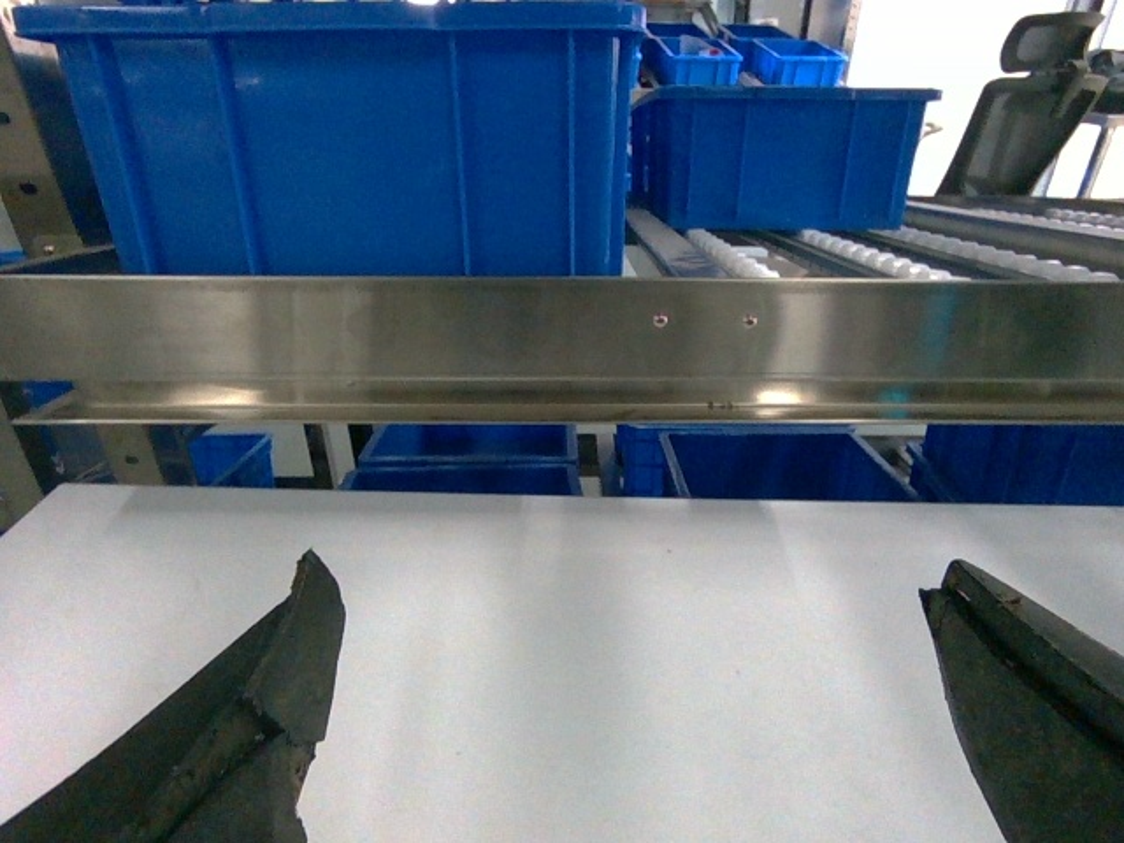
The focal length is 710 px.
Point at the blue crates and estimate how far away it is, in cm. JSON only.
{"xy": [352, 150], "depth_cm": 42.6}
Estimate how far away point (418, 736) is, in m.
0.378
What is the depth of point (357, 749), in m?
0.371
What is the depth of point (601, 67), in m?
0.409
